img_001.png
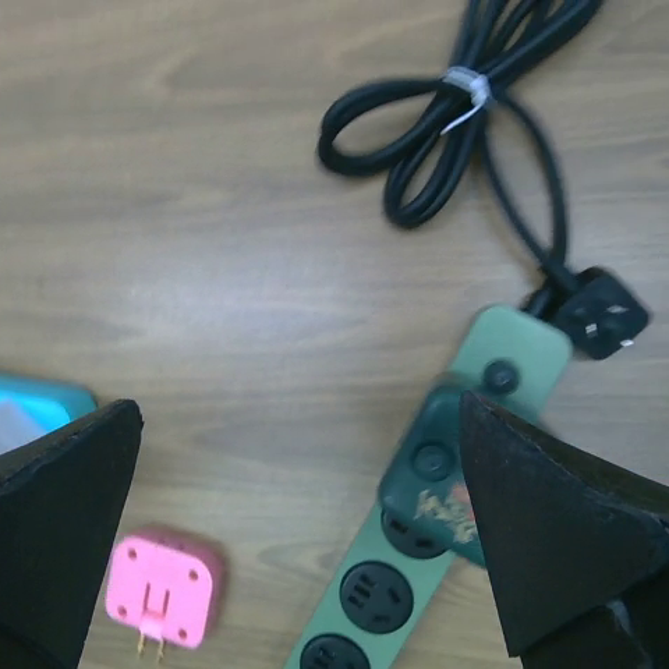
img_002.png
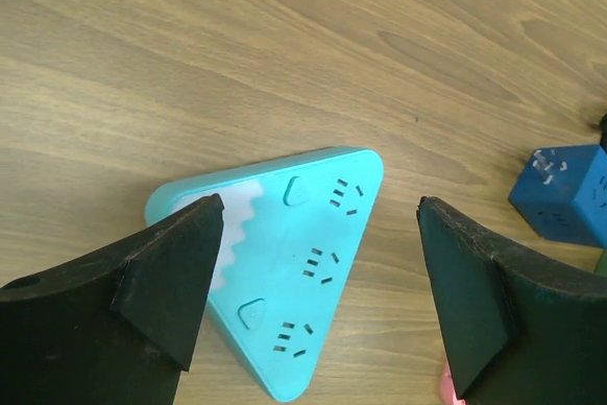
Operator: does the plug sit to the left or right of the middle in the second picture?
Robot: Right.
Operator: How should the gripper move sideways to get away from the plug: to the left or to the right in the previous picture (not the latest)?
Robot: Left.
